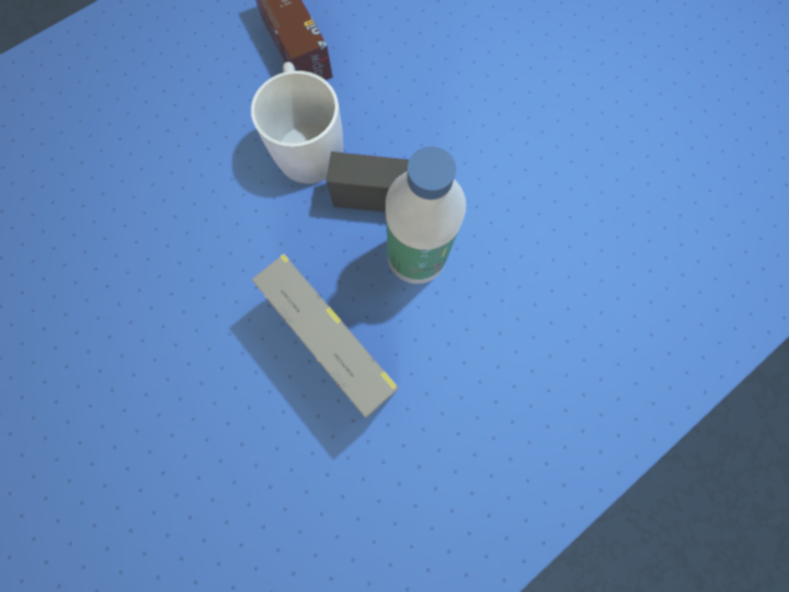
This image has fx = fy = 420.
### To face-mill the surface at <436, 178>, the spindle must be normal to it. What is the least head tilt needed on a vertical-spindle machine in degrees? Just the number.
0

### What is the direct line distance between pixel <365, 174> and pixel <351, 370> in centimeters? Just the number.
18

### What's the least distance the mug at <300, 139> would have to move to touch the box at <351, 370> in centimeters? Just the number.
10

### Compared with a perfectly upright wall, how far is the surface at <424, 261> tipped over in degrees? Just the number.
0

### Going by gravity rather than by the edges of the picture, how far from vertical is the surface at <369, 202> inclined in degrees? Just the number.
0

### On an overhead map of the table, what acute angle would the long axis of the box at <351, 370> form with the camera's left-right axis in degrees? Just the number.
49

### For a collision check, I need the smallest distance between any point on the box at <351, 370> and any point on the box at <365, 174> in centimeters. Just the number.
8

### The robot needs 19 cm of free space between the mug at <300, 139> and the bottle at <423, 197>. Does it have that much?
No.

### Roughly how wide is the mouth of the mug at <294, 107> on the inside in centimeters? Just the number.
7

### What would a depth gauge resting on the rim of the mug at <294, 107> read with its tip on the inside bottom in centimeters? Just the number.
7

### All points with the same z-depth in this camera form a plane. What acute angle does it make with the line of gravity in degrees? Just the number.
76

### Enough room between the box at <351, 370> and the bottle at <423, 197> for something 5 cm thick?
Yes.

